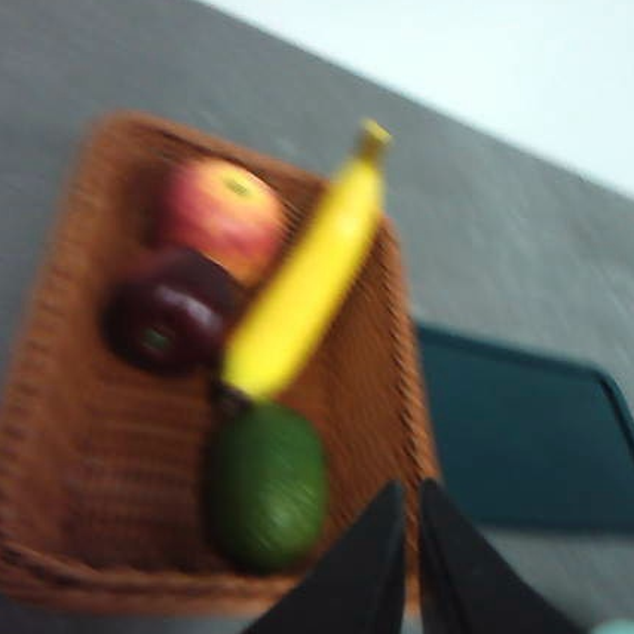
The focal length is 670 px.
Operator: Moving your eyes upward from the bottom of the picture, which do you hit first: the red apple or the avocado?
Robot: the avocado
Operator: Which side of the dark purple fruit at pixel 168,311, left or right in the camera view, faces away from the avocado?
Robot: left
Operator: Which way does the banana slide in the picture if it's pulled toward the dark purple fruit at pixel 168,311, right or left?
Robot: left
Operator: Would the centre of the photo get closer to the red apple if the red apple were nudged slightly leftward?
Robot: no
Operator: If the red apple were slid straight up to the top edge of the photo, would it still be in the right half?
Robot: no
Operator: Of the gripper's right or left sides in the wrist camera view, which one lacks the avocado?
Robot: right
